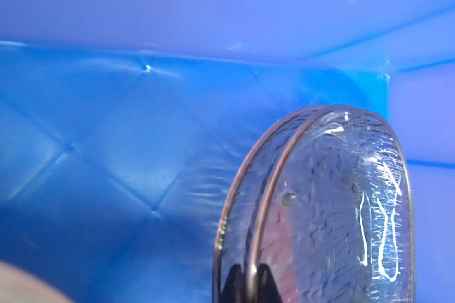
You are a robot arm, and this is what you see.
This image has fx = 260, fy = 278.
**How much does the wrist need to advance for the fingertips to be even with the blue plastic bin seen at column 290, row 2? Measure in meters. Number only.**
0.015

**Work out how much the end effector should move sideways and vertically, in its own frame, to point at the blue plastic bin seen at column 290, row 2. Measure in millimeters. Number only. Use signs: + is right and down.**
[12, -84]

